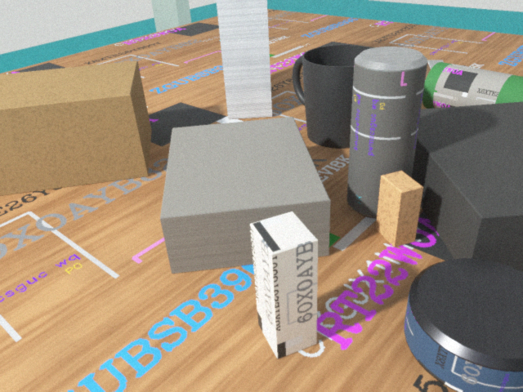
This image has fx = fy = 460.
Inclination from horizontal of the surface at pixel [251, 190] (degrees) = 0
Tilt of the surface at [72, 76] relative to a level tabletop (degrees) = 0
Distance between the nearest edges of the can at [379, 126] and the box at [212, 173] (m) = 0.032
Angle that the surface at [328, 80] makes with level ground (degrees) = 88
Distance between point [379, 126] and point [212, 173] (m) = 0.136
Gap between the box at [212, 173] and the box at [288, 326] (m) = 0.053
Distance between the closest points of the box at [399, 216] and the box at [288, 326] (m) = 0.103
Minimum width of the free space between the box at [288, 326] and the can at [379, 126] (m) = 0.123
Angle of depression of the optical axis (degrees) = 32
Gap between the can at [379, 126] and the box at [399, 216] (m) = 0.005
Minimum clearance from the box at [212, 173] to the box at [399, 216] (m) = 0.046
